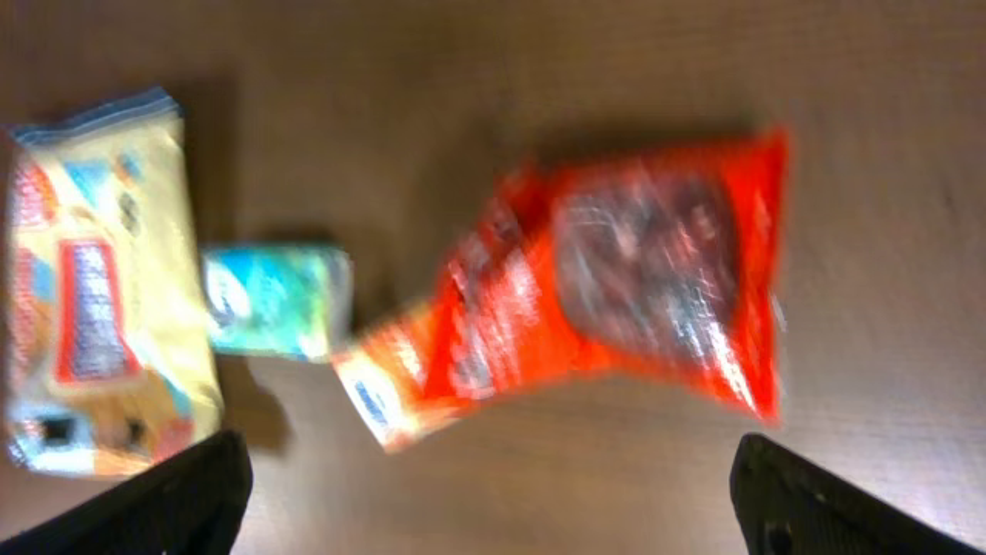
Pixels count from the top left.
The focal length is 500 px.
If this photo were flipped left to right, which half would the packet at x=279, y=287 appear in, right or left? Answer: right
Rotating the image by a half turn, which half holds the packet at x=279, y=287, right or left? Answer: right
